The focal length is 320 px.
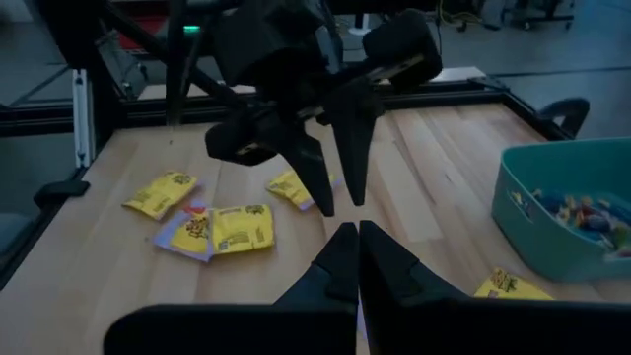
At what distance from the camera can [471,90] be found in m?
0.634

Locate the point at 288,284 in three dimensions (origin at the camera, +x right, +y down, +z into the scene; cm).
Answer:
(-3.0, 10.6, 32.3)

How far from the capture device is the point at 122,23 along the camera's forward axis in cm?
46.4

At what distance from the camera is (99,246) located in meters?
0.364

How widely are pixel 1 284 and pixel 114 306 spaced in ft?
0.432

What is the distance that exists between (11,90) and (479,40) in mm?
4512

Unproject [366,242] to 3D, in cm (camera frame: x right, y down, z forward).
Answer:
(1.3, 1.7, 8.7)

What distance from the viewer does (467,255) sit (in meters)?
0.347

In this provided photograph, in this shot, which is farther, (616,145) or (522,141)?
(522,141)

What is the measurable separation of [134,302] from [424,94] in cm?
57.5

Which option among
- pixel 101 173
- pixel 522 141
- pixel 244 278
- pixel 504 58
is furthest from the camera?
pixel 504 58

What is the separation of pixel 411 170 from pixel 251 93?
1.082 feet

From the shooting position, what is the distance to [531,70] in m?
2.895

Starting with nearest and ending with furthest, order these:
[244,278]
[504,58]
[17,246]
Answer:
[244,278], [17,246], [504,58]

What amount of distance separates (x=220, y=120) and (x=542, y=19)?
4.783 meters

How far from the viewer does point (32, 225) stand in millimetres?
390

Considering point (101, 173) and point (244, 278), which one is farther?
point (101, 173)

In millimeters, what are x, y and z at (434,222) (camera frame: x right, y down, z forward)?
(140, 52, 386)

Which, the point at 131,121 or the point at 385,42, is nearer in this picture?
the point at 385,42

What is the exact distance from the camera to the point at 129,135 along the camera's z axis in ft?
1.800

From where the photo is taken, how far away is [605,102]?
2.416 metres

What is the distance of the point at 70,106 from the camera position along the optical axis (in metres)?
0.587

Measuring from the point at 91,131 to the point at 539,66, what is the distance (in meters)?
3.609
